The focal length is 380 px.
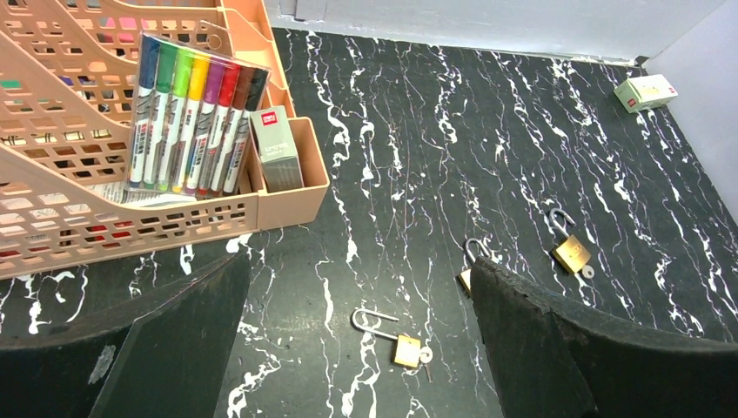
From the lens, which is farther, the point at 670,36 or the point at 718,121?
the point at 670,36

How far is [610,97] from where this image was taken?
0.72m

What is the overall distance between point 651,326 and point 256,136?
0.58 meters

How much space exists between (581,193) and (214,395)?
621mm

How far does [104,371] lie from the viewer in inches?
2.66

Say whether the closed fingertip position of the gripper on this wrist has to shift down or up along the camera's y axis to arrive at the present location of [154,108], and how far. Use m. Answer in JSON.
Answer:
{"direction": "up", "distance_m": 0.106}

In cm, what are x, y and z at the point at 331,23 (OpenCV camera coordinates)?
(-4.9, -29.7, 58.7)

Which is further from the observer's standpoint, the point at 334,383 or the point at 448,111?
the point at 448,111

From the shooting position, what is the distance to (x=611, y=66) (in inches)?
30.23

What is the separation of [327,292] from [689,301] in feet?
1.80

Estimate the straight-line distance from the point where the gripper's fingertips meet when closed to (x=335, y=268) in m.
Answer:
0.28

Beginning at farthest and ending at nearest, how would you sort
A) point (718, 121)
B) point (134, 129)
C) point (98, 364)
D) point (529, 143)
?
point (718, 121), point (529, 143), point (134, 129), point (98, 364)

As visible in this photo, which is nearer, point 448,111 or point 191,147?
point 191,147

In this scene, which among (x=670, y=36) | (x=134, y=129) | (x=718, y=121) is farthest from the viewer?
(x=670, y=36)

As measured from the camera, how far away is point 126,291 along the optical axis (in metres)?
0.36

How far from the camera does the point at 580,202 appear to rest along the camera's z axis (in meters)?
0.58

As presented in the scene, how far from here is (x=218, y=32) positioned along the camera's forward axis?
16.69 inches

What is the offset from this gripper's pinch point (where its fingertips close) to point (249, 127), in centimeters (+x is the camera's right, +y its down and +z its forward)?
(-10.6, -9.9, 21.1)

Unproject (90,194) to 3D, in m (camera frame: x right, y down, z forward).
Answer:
(-0.195, -0.013, 0.267)

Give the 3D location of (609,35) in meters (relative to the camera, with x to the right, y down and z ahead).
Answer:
(0.488, -0.350, 0.732)

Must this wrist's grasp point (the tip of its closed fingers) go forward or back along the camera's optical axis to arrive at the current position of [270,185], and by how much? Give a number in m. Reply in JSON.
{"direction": "forward", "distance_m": 0.207}

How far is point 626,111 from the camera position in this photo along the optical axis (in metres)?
0.72

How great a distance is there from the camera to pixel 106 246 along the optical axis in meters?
0.35

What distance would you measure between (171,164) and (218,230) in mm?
81

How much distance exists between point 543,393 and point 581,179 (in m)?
0.61

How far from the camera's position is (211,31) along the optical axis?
0.42 meters

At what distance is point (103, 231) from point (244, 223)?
123 millimetres
